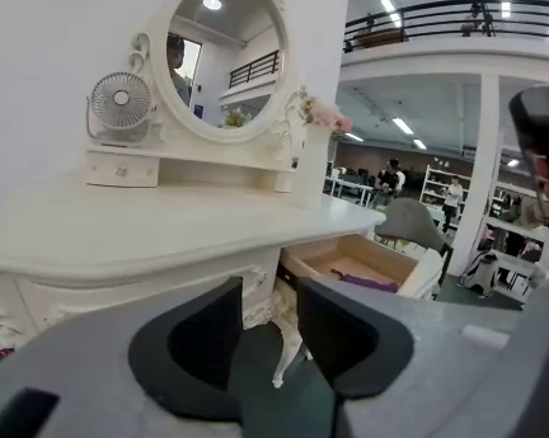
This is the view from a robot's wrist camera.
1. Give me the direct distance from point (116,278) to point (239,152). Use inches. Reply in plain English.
Around 22.5 in.
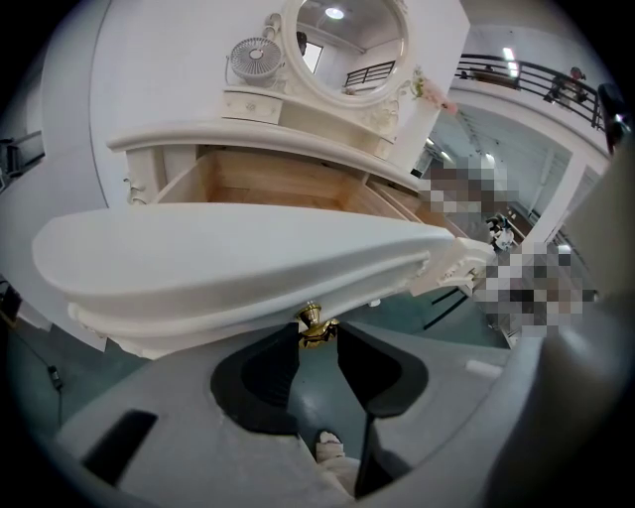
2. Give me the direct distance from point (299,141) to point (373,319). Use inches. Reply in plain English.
Around 39.1 in.
